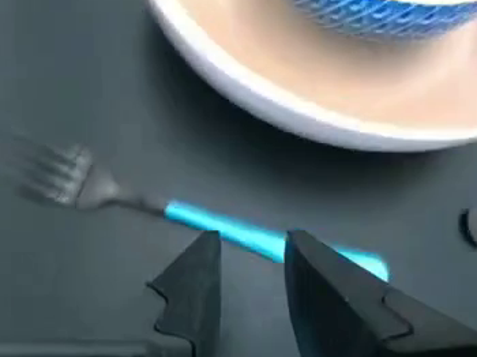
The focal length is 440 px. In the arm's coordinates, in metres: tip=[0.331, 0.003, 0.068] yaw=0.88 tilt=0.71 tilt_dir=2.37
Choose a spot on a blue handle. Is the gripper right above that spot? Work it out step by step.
Blue handle: pixel (263, 240)
Going straight down, the gripper lands at: (221, 282)
Error right in the picture ≈ 0.018 m
Error up in the picture ≈ 0.017 m
Picture right, in the arm's axes = (cos(yaw), sin(yaw)) = (cos(0.88), sin(0.88)) = (0.637, 0.771)
Picture up, in the arm's axes = (-sin(yaw), cos(yaw)) = (-0.771, 0.637)
Move = error right * picture right + error up * picture up = 0.018 * (0.637, 0.771) + 0.017 * (-0.771, 0.637) = (-0.002, 0.025) m
New position = tip + move = (0.331, 0.003) + (-0.002, 0.025) = (0.329, 0.028) m
Length of the move = sqrt((-0.002)^2 + 0.025^2) = 0.025 m
Lined up (within 0.02 m)? 0.025 >= 0.02, so no
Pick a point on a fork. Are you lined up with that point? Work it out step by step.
Fork: pixel (60, 176)
Going straight down, the gripper lands at: (221, 282)
Error right in the picture ≈ -0.070 m
Error up in the picture ≈ 0.044 m
Picture right, in the arm's axes = (cos(yaw), sin(yaw)) = (cos(0.88), sin(0.88)) = (0.637, 0.771)
Picture up, in the arm's axes = (-sin(yaw), cos(yaw)) = (-0.771, 0.637)
Move = error right * picture right + error up * picture up = -0.070 * (0.637, 0.771) + 0.044 * (-0.771, 0.637) = (-0.079, -0.026) m
New position = tip + move = (0.331, 0.003) + (-0.079, -0.026) = (0.252, -0.023) m
Length of the move = sqrt((-0.079)^2 + (-0.026)^2) = 0.083 m
Lined up (within 0.02 m)? 0.083 >= 0.02, so no
